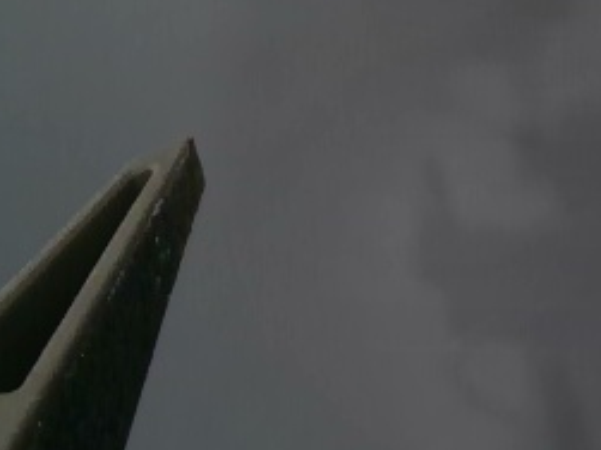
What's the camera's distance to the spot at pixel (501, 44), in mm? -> 317 millimeters
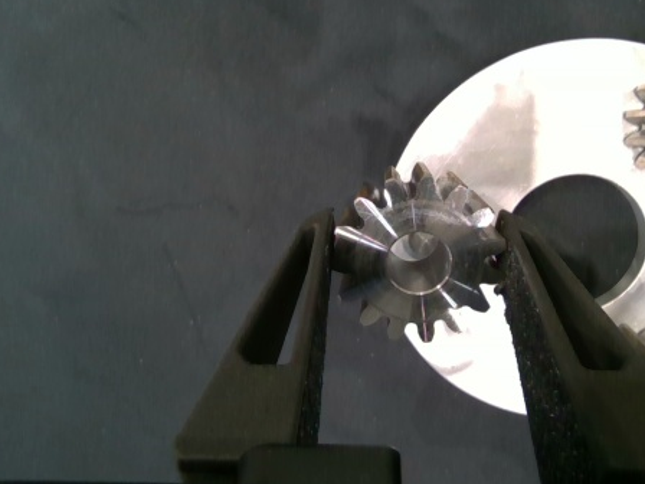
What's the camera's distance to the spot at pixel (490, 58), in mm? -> 157 millimeters
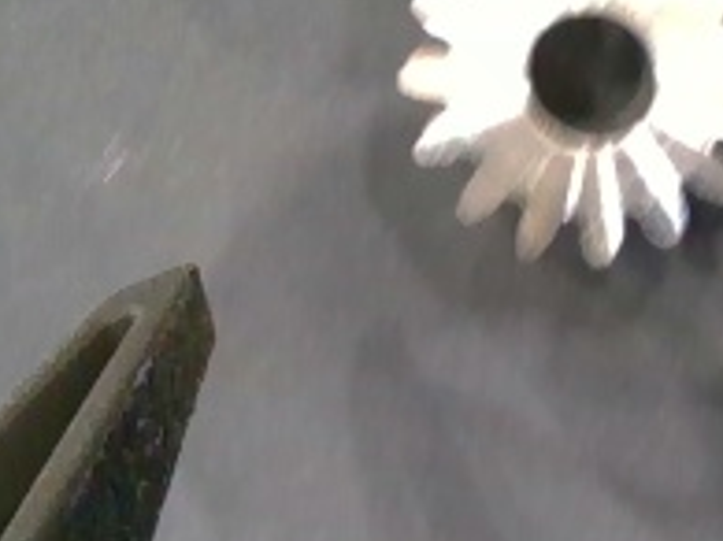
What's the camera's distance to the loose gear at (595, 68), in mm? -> 155 millimeters
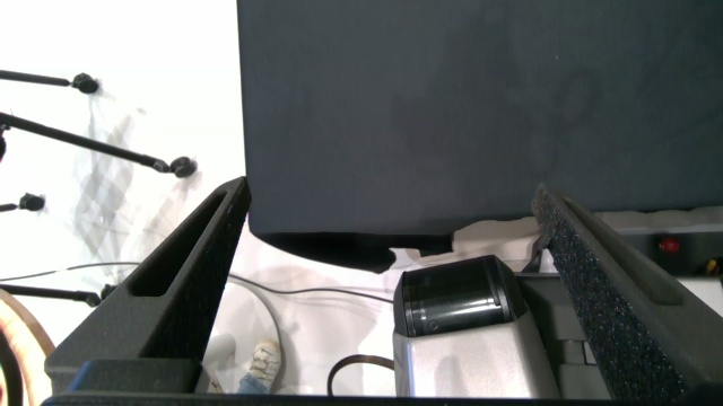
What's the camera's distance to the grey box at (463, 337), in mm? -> 229 millimeters
